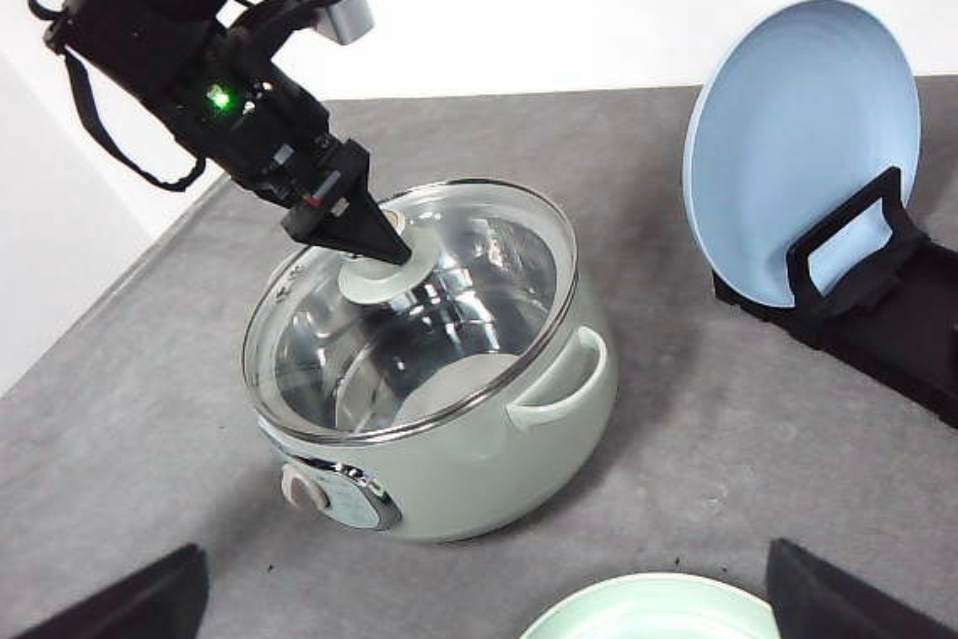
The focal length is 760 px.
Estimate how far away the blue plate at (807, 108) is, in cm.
52.1
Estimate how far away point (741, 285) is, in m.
0.52
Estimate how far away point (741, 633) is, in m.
0.42
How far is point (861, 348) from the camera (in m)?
0.51
